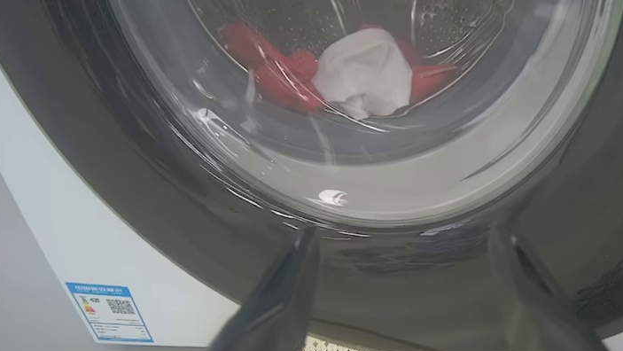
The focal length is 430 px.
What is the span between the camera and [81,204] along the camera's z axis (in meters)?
0.436

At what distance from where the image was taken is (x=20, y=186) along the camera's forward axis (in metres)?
0.432

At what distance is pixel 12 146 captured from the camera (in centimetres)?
40.7

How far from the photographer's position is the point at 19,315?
2.155ft

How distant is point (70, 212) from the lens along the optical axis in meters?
0.443

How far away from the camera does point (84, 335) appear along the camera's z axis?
0.623m

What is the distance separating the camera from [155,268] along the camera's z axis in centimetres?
47.7

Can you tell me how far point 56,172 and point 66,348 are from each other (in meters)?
0.310

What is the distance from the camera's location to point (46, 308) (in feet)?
2.183

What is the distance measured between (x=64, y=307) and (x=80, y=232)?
0.271 m

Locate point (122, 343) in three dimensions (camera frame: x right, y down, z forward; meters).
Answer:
(-0.228, 0.208, 0.574)

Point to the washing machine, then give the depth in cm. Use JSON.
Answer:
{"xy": [87, 238], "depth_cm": 46.2}

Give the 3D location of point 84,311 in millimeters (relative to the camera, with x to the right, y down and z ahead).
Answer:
(-252, 155, 536)
